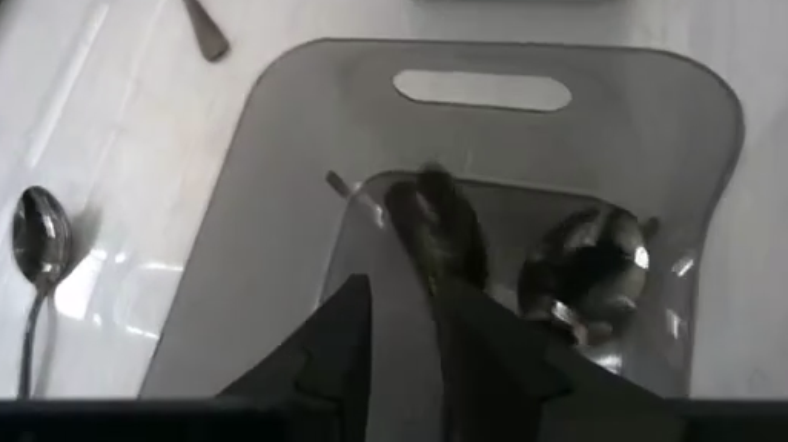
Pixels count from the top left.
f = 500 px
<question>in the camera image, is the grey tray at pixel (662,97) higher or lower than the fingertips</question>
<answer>Higher.</answer>
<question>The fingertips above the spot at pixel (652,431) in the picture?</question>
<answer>Yes.</answer>
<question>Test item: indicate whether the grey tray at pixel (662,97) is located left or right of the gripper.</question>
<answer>Right.</answer>
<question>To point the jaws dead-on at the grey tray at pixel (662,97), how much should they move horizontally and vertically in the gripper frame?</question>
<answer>Right by 74 mm, then up by 38 mm.</answer>
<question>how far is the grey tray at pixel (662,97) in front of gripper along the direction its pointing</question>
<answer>43 mm.</answer>
